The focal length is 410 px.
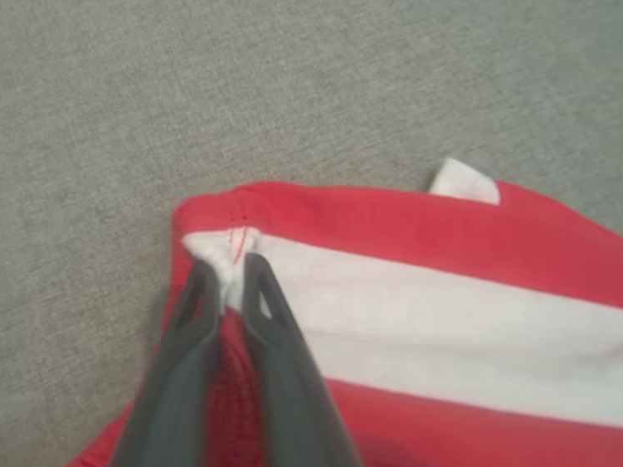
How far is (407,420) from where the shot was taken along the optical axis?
105 millimetres

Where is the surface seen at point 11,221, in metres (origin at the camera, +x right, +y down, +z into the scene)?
(-0.080, -0.003, 0.098)

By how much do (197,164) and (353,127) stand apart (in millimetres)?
51

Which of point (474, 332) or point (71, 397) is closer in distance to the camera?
point (71, 397)

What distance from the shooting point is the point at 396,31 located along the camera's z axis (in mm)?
150

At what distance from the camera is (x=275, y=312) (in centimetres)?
8.3

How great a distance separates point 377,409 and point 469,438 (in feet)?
0.079

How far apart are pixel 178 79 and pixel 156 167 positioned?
0.103 ft

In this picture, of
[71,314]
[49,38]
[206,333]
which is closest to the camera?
[206,333]

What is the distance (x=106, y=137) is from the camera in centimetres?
11.1

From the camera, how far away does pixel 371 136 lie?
5.29 inches

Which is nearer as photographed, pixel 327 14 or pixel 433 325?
pixel 433 325

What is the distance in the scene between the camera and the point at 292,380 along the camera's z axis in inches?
2.70

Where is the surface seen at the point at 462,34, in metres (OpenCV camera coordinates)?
(0.054, -0.072, 0.157)

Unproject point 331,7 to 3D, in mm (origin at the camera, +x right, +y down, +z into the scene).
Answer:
(7, -80, 146)

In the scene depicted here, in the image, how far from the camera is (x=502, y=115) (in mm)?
150

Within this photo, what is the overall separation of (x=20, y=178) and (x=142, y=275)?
0.045m

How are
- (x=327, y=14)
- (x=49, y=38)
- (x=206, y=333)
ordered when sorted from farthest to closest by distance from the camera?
(x=327, y=14) > (x=49, y=38) > (x=206, y=333)

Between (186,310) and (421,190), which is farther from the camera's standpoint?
(421,190)

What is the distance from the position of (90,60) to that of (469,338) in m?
0.137

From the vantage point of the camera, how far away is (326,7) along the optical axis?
0.478 feet

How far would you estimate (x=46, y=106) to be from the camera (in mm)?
109
